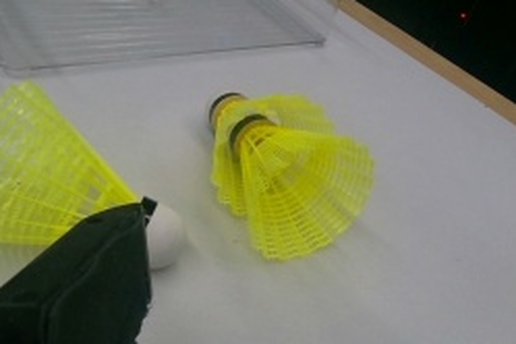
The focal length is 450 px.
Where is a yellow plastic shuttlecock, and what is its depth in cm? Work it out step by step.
Location: (293, 170)
Opposite edges: (291, 96), (291, 258)
Apparent size = 258 − 96 = 162 px
True size ≈ 7.6 cm
Depth = focal length × true size / apparent size = 450 × 7.6 / 162 = 21.1 cm
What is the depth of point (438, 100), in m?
0.381
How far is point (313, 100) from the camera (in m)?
0.324
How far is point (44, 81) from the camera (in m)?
0.256
